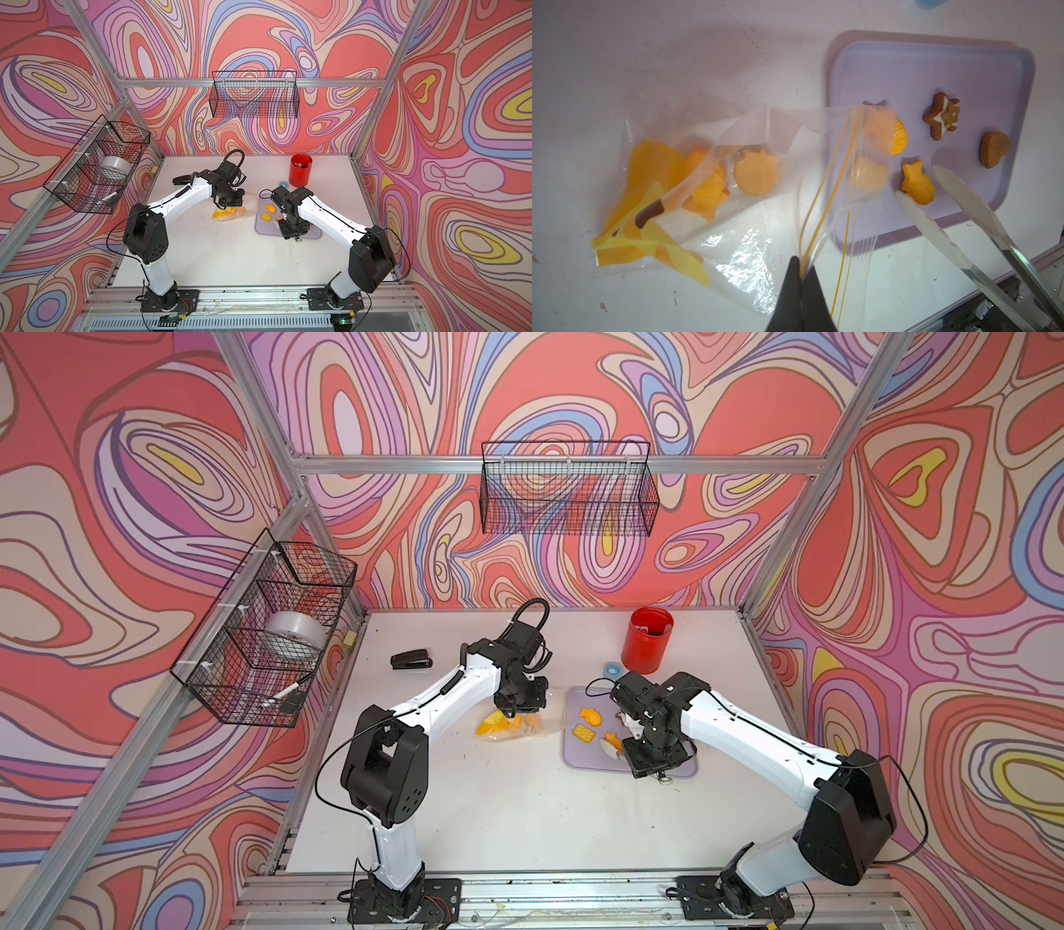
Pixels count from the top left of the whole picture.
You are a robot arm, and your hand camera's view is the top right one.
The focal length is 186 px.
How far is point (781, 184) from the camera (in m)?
0.19
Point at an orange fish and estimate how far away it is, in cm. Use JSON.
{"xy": [707, 189], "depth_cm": 15.4}
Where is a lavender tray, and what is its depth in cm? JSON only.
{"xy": [935, 63], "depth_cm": 22.0}
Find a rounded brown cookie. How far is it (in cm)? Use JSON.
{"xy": [994, 150], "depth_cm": 26.9}
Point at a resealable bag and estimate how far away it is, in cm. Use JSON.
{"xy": [751, 229], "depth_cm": 19.0}
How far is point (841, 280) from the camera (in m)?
0.25
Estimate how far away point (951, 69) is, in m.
0.23
